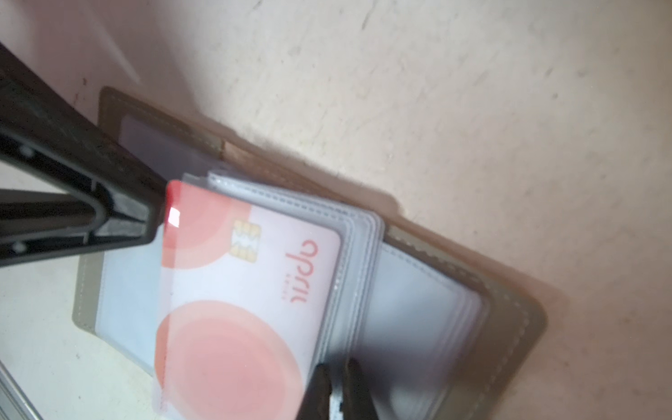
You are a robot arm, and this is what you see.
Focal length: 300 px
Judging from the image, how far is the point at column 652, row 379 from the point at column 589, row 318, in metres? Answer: 0.018 m.
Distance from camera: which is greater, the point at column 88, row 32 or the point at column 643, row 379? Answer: The point at column 88, row 32.
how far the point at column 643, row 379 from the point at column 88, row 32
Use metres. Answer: 0.204 m.
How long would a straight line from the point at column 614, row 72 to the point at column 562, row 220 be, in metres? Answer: 0.031 m.
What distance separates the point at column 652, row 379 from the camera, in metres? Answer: 0.072 m.
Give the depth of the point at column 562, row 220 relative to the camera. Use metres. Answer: 0.071 m.
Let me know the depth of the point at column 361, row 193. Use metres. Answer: 0.089 m.
